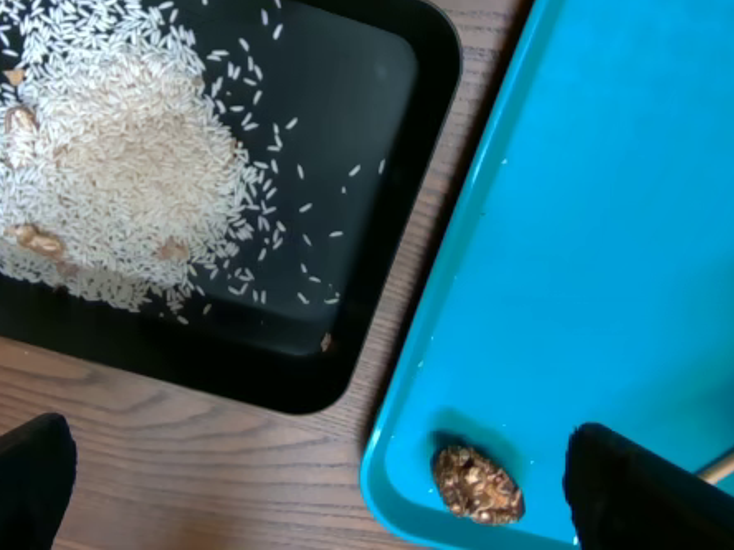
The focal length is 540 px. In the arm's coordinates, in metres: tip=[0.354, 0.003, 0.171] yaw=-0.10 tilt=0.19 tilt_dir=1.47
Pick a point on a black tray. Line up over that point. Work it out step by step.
Black tray: pixel (359, 63)
Going straight down, the gripper lands at: (320, 227)
Gap right in the picture ≈ 0.017 m
Gap up in the picture ≈ 0.075 m
Picture right, in the arm's axes = (cos(yaw), sin(yaw)) = (cos(-0.10), sin(-0.10)) = (0.995, -0.100)
Picture up, in the arm's axes = (-sin(yaw), cos(yaw)) = (0.100, 0.995)
Move = gap right × picture right + gap up × picture up = 0.017 × (0.995, -0.100) + 0.075 × (0.100, 0.995) = (0.024, 0.073) m
Target = tip + move = (0.354, 0.003) + (0.024, 0.073) = (0.378, 0.076) m
Distance to move = √(0.024² + 0.073²) = 0.077 m
Already lined up (within 0.02 m)? 0.077 ≥ 0.02, so no
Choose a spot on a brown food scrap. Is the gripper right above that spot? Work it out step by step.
Brown food scrap: pixel (480, 493)
Going straight down, the gripper lands at: (320, 227)
Gap right in the picture ≈ 0.084 m
Gap up in the picture ≈ -0.135 m
Picture right, in the arm's axes = (cos(yaw), sin(yaw)) = (cos(-0.10), sin(-0.10)) = (0.995, -0.100)
Picture up, in the arm's axes = (-sin(yaw), cos(yaw)) = (0.100, 0.995)
Move = gap right × picture right + gap up × picture up = 0.084 × (0.995, -0.100) + (-0.135) × (0.100, 0.995) = (0.070, -0.143) m
Target = tip + move = (0.354, 0.003) + (0.070, -0.143) = (0.424, -0.140) m
Distance to move = √(0.070² + (-0.143)²) = 0.159 m
Lined up (within 0.02 m)? 0.159 ≥ 0.02, so no
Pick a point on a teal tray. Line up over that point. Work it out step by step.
Teal tray: pixel (635, 309)
Going straight down, the gripper lands at: (320, 227)
Gap right in the picture ≈ 0.162 m
Gap up in the picture ≈ -0.042 m
Picture right, in the arm's axes = (cos(yaw), sin(yaw)) = (cos(-0.10), sin(-0.10)) = (0.995, -0.100)
Picture up, in the arm's axes = (-sin(yaw), cos(yaw)) = (0.100, 0.995)
Move = gap right × picture right + gap up × picture up = 0.162 × (0.995, -0.100) + (-0.042) × (0.100, 0.995) = (0.157, -0.058) m
Target = tip + move = (0.354, 0.003) + (0.157, -0.058) = (0.511, -0.055) m
Distance to move = √(0.157² + (-0.058)²) = 0.167 m
Already lined up (within 0.02 m)? 0.167 ≥ 0.02, so no
